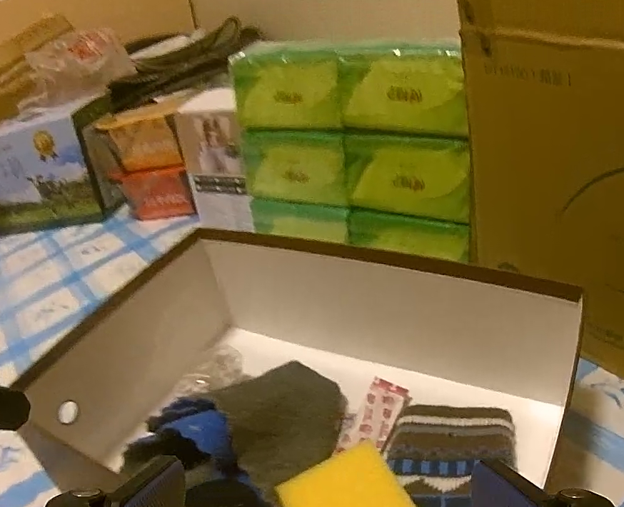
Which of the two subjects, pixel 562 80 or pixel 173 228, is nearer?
pixel 562 80

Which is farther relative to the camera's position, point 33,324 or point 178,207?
point 178,207

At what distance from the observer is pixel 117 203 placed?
914 millimetres

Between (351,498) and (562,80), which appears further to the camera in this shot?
(562,80)

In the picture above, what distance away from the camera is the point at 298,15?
1386mm

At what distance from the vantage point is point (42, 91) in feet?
3.944

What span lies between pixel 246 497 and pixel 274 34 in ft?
4.719

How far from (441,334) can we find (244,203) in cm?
36.3

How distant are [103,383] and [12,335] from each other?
298mm

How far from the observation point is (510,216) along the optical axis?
0.440m

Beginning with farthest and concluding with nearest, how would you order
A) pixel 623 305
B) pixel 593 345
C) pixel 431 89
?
pixel 431 89, pixel 593 345, pixel 623 305

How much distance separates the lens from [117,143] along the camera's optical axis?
784 millimetres

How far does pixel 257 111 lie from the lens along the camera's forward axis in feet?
1.885

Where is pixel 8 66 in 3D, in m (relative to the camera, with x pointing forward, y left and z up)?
(1.267, 0.841, 0.554)

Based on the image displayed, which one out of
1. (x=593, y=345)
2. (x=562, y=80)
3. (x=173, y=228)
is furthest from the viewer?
(x=173, y=228)

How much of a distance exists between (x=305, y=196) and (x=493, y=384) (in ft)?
0.953

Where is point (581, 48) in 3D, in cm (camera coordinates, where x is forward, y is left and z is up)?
(31.3, -18.0, 14.7)

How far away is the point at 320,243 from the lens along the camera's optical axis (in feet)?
1.421

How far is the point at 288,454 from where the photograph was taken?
0.367 m

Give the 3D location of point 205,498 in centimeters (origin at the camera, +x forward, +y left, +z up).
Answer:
(33.0, 7.3, -16.3)

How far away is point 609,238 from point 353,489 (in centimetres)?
26.0

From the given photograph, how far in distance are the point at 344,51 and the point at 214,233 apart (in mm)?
216

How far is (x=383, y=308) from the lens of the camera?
1.399 ft
